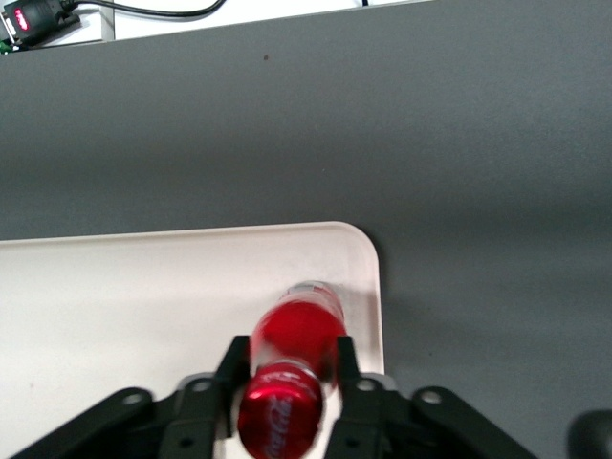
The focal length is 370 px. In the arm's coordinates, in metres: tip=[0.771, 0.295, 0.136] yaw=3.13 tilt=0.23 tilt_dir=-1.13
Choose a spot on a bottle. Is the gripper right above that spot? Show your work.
Bottle: pixel (292, 359)
Going straight down, the gripper lands at: (287, 356)
Error right in the picture ≈ 0.006 m
Error up in the picture ≈ 0.006 m
Picture right, in the arm's axes = (cos(yaw), sin(yaw)) = (cos(3.13), sin(3.13)) = (-1.000, 0.012)
Picture up, in the arm's axes = (-sin(yaw), cos(yaw)) = (-0.012, -1.000)
Move = error right · picture right + error up · picture up = 0.006 · (-1.000, 0.012) + 0.006 · (-0.012, -1.000) = (-0.006, -0.006) m
Target = tip + move = (0.771, 0.295) + (-0.006, -0.006) = (0.765, 0.289) m
Distance to move = √((-0.006)² + (-0.006)²) = 0.008 m
Lined up (within 0.02 m)? 0.008 < 0.02, so yes
